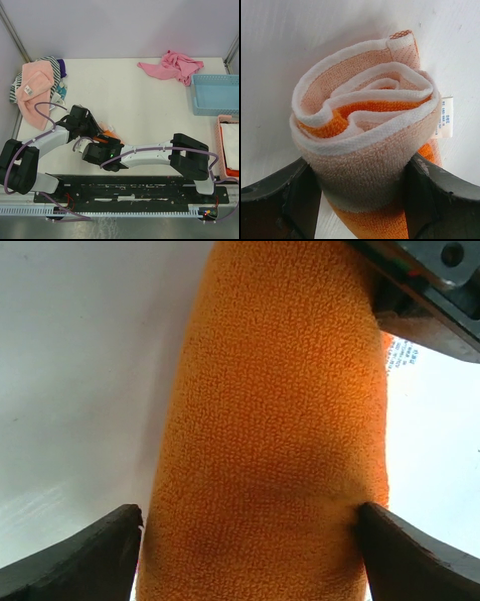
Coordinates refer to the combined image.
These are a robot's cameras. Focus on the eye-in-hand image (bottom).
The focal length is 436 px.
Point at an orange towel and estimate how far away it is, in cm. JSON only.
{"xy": [272, 441], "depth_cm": 12.7}
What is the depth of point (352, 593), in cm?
13.7
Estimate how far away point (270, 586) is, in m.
0.13
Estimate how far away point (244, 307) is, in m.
0.13
